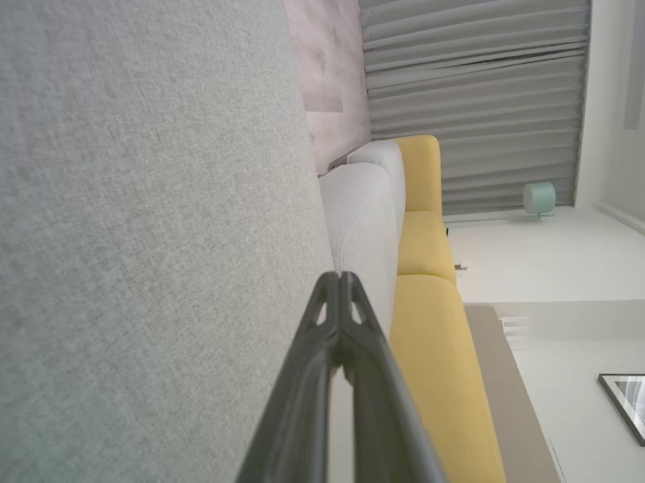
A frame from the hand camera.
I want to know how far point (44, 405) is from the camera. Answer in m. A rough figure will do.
0.1 m
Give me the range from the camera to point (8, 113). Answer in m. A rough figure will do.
0.1 m
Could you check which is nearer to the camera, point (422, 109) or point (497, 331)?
point (497, 331)
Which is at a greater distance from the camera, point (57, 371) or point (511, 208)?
point (511, 208)
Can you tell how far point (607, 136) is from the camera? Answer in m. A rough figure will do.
3.0 m
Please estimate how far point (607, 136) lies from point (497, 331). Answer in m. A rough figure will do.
2.7 m
